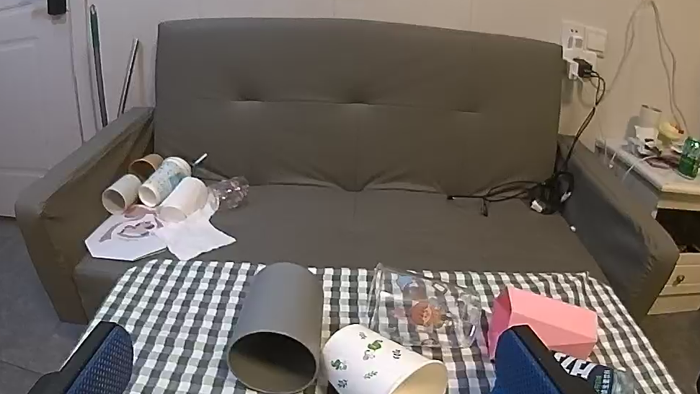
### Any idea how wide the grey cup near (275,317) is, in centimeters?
6.8

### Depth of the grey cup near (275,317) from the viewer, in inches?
12.9

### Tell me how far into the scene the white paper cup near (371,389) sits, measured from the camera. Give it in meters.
0.282

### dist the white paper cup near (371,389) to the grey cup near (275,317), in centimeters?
9.1

